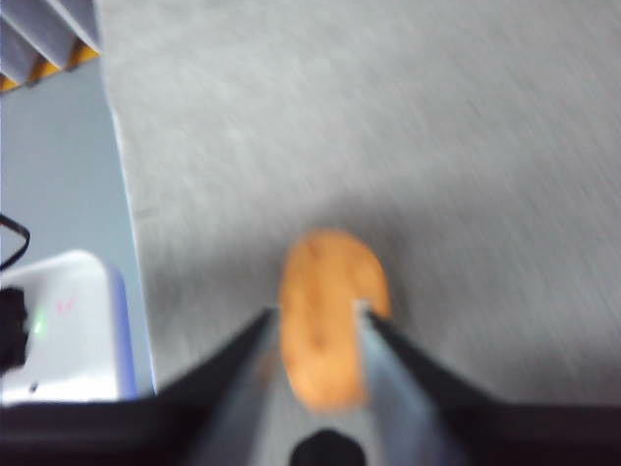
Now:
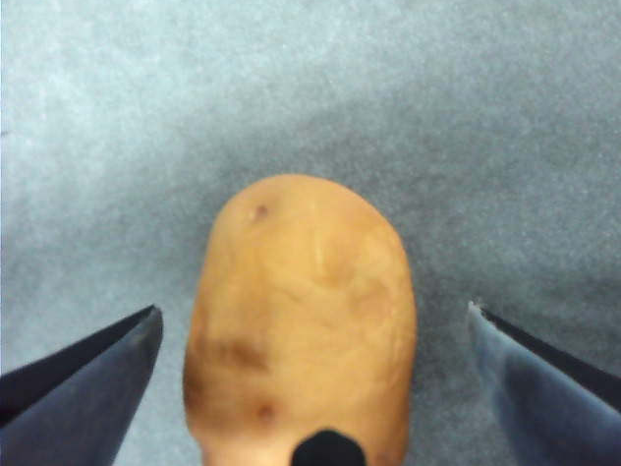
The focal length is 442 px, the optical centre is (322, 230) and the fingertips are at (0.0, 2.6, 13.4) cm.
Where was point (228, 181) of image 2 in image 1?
[287, 235]
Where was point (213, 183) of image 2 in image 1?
[279, 236]
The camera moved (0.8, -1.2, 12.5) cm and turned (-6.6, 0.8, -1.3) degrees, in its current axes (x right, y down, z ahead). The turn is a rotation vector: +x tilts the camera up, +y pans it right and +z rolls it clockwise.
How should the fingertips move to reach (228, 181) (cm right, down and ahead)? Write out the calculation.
Same point in image 1: (287, 235)
Lens distortion: small
With the camera's turn undone = (287, 235) rotated by (6.6, -0.8, 1.3) degrees = (281, 183)
Parallax in x = 281 − 228 = 53 px
Pixels from centre = 281 − 322 = -41 px
Depth = (focal length × move right − pixels from centre × move ahead) / parallax = (442 × 0.8 − (-41) × 12.5) / 53 = (353.6 − (-512.5)) / 53 = 866.1 / 53 = 16.3 cm
Right of the camera = (x − centre x) × depth / focal length = (228 − 322) × 16.3 / 442 = -3.5 cm
Down from the camera = (y − centre y) × depth / focal length = (181 − 230) × 16.3 / 442 = -1.8 cm
Offset = (right, down, depth) − fingertips = (-3.5, -1.8, 16.3) − (0.0, 2.6, 13.4) = (-3.5, -4.4, 2.9) cm
If I closed now, would that point be between the fingertips? no
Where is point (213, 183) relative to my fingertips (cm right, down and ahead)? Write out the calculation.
Same point in image 1: (279, 236)
Lens distortion: small
With the camera's turn undone = (279, 236) rotated by (6.6, -0.8, 1.3) degrees = (273, 184)
Parallax in x = 273 − 213 = 60 px
Pixels from centre = 273 − 322 = -49 px
Depth = (focal length × move right − pixels from centre × move ahead) / parallax = (442 × 0.8 − (-49) × 12.5) / 60 = (353.6 − (-612.5)) / 60 = 966.1 / 60 = 16.1 cm
Right of the camera = (x − centre x) × depth / focal length = (213 − 322) × 16.1 / 442 = -4.0 cm
Down from the camera = (y − centre y) × depth / focal length = (183 − 230) × 16.1 / 442 = -1.7 cm
Offset = (right, down, depth) − fingertips = (-4.0, -1.7, 16.1) − (0.0, 2.6, 13.4) = (-4.0, -4.3, 2.7) cm
If I closed now, would that point be between the fingertips? no
